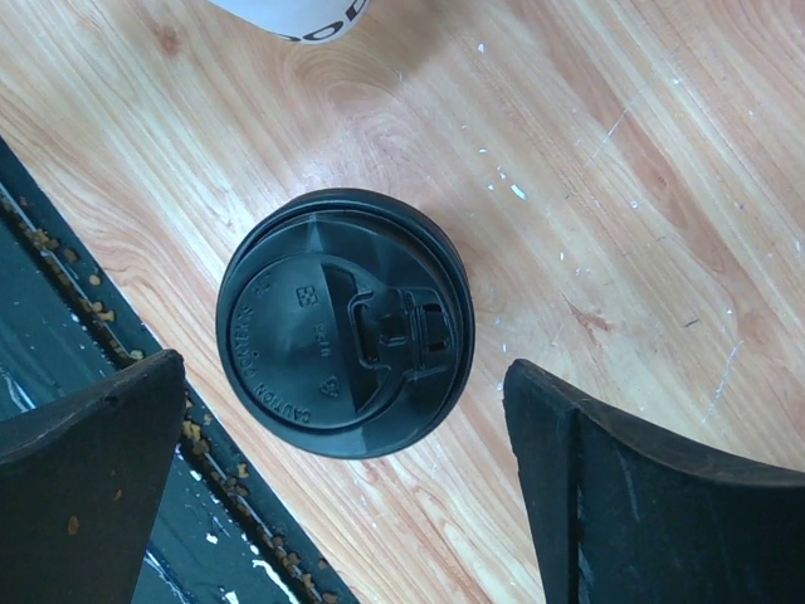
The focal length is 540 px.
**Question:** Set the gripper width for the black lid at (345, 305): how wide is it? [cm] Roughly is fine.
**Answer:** 8 cm.

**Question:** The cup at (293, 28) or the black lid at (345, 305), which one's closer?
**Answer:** The black lid.

